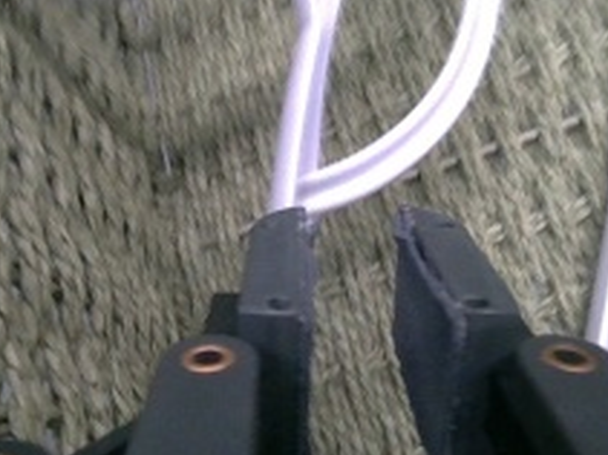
Which one's nearer, the point at (491,145) or the point at (217,7)?
Answer: the point at (491,145)
Which of the point at (474,439) or the point at (108,107) is the shorter distance from the camera?
Answer: the point at (474,439)
Camera-to-point at (404,12) range?
Answer: 20.1 cm
Give the depth of the point at (229,260) relative to the camera.
Answer: 18.8 cm
